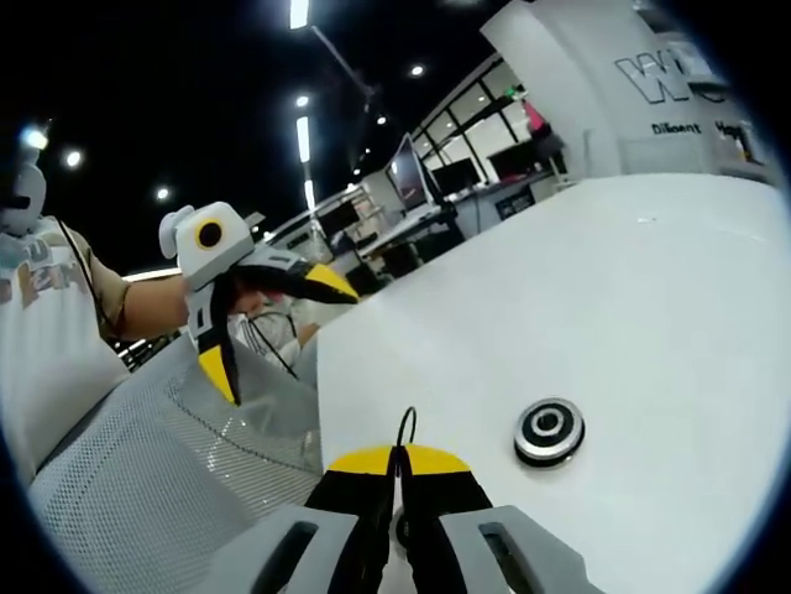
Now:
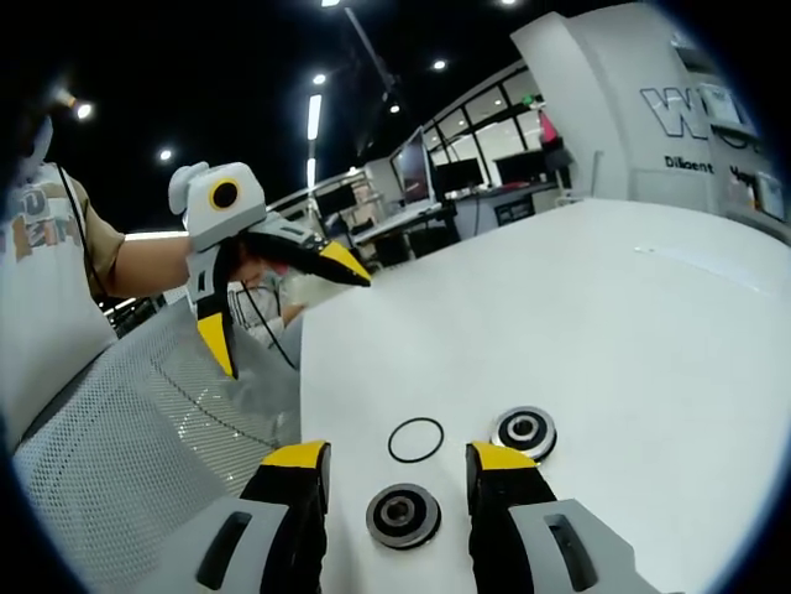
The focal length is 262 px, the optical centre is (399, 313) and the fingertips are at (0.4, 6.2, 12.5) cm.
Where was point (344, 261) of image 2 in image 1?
[329, 282]
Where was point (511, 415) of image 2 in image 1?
[534, 409]
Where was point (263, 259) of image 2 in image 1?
[259, 289]
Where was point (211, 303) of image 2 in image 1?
[211, 337]
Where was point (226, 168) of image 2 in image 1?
[208, 209]
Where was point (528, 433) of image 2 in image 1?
[553, 427]
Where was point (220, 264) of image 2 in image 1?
[216, 299]
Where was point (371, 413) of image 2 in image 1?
[392, 426]
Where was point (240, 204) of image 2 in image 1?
[226, 241]
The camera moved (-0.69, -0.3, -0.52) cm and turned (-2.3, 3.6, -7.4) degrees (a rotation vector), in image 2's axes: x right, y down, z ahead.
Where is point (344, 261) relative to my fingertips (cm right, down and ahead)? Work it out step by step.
In image 1: (329, 282)
Lens distortion: too large to triangulate
Estimated depth ≈ 19.8 cm
Right of the camera ≈ -4.3 cm
Down from the camera ≈ -4.0 cm
Offset = (right, down, depth) − fingertips = (-4.3, -4.0, 19.8) − (0.4, 6.2, 12.5) = (-4.7, -10.2, 7.3) cm
Would closing now pinch that exact spot? no
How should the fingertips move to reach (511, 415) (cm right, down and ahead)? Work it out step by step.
In image 1: (534, 409)
Lens distortion: too large to triangulate
Estimated depth ≈ 15.1 cm
Right of the camera ≈ 7.3 cm
Down from the camera ≈ 6.7 cm
Offset = (right, down, depth) − fingertips = (7.3, 6.7, 15.1) − (0.4, 6.2, 12.5) = (6.9, 0.5, 2.6) cm
Would closing now pinch that exact spot? no
